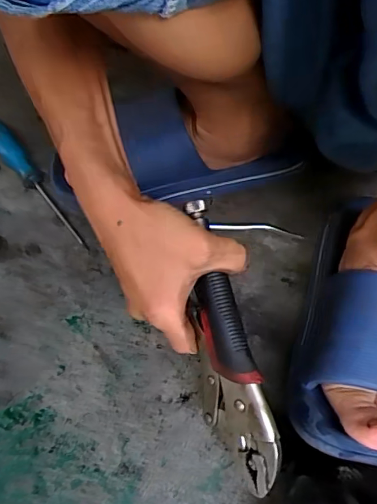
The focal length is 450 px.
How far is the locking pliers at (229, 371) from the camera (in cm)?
33.5
